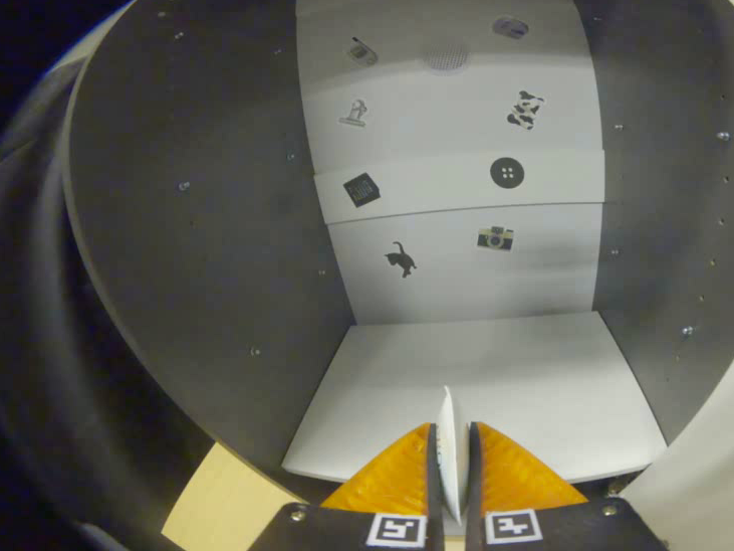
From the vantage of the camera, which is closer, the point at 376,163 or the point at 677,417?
the point at 677,417

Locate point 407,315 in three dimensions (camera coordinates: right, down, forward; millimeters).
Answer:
(56, 64, 462)

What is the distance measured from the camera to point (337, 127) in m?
0.381

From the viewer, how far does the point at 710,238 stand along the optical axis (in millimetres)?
118

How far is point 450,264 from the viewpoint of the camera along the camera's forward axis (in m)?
0.416

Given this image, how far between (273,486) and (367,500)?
0.637 metres

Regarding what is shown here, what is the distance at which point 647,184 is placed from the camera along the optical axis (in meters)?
0.198

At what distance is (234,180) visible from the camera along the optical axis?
27.1 centimetres

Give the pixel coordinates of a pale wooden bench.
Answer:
[221, 507]

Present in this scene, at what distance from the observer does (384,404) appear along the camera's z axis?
0.305m

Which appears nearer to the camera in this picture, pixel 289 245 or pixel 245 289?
pixel 245 289

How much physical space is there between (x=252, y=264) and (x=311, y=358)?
5.54 inches

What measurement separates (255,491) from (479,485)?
670 mm

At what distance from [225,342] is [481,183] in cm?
33.0

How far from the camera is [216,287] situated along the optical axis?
243 mm

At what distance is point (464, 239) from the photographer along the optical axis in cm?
39.6

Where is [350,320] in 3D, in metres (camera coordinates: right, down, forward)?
(-0.025, 0.073, 0.474)

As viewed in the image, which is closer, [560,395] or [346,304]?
[560,395]
